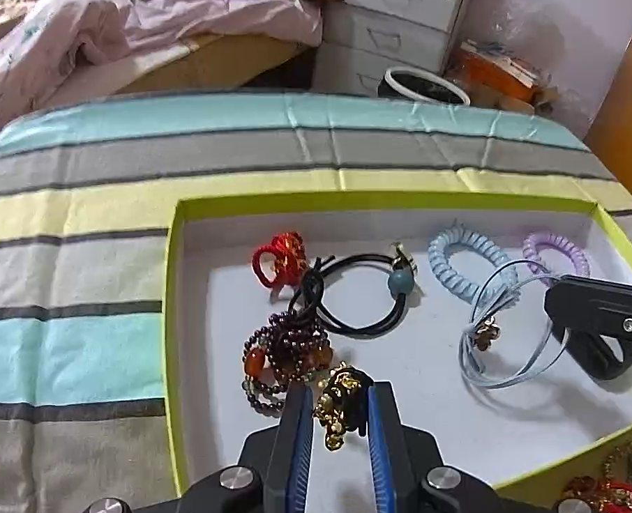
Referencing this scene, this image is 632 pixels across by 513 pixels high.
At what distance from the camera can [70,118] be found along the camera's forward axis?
293mm

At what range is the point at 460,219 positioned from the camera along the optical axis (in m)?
0.243

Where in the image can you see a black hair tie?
[367, 295]

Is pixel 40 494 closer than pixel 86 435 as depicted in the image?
Yes

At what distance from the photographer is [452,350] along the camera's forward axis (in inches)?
7.54

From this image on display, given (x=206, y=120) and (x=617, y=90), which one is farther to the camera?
(x=617, y=90)

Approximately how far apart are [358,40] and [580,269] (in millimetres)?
1148

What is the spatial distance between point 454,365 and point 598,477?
0.095 m

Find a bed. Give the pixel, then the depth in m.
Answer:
(68, 27), 0.499 m

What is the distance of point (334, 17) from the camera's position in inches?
45.50

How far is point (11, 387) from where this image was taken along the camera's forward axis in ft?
0.465

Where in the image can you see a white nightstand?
(396, 12)

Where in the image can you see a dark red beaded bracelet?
(284, 354)

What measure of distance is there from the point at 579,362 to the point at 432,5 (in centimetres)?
114.1

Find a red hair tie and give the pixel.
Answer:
(277, 256)

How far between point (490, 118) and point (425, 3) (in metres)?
0.864

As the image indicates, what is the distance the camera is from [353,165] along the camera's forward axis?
0.292 metres

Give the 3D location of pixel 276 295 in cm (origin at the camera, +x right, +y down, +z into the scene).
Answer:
(-1.9, 1.8, 20.1)

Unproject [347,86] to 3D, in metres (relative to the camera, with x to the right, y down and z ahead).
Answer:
(0.093, -0.545, 1.296)

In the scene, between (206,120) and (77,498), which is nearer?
(77,498)

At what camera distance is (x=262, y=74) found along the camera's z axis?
113.7cm

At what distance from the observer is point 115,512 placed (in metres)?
0.064
